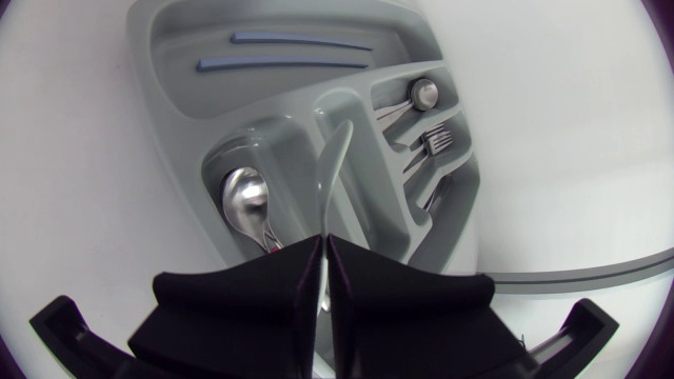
So how far away from us is the spot at column 510, row 271 in this picture? Roughly is fine. Write numbers in words.
sixty-four centimetres
Which has the larger depth value, the fork at column 437, row 138 or the tray at column 180, row 126?
the fork
Find the distance between the fork at column 437, row 138 and the spoon at column 244, row 200. Roughly is fine. Write numbers in words.
twenty-nine centimetres
Please report the distance between the lens and the spoon at column 244, row 200. Roughly is fine. Write numbers in words.
twelve centimetres
Taking depth into account, what's the distance between the spot at column 363, row 174 and the tray at column 180, row 126? Roughly is fine. Write numbers in words.
thirteen centimetres
Which is closer: the spot at column 196, row 86, the spot at column 149, row 231?
the spot at column 149, row 231
Taking depth into account, what's the distance between the spot at column 149, row 231 and the spot at column 510, row 271? Roughly is fine. Write numbers in words.
ninety-nine centimetres
distance from camera to the spot at column 251, row 139? Roughly is fine. Write numbers in words.
thirteen centimetres
